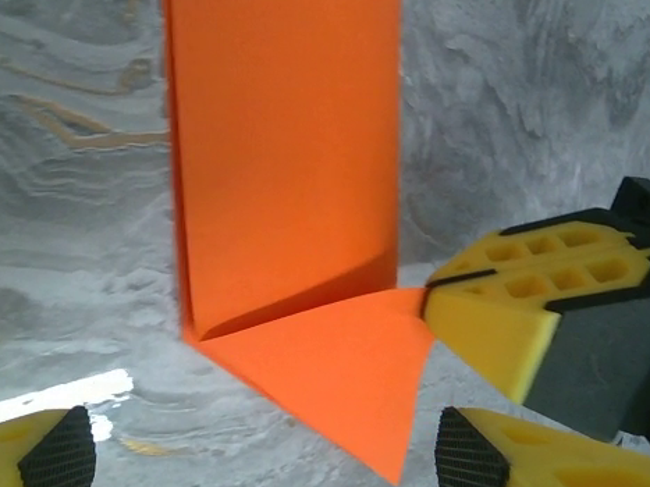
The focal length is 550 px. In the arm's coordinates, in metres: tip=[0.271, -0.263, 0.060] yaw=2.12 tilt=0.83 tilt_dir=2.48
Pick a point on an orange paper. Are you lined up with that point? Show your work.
Orange paper: pixel (283, 31)
Going straight down, the gripper lands at: (114, 357)
Offset right in the picture ≈ 0.054 m
Offset up in the picture ≈ 0.078 m
Picture right, in the arm's axes = (cos(yaw), sin(yaw)) = (cos(2.12), sin(2.12)) = (-0.522, 0.853)
Picture up, in the arm's axes = (-sin(yaw), cos(yaw)) = (-0.853, -0.522)
Move = offset right × picture right + offset up × picture up = 0.054 × (-0.522, 0.853) + 0.078 × (-0.853, -0.522) = (-0.095, 0.005) m
Goal = tip + move = (0.271, -0.263) + (-0.095, 0.005) = (0.176, -0.258) m
Distance to move = √((-0.095)² + 0.005²) = 0.095 m
Lined up (within 0.02 m)? 0.095 ≥ 0.02, so no
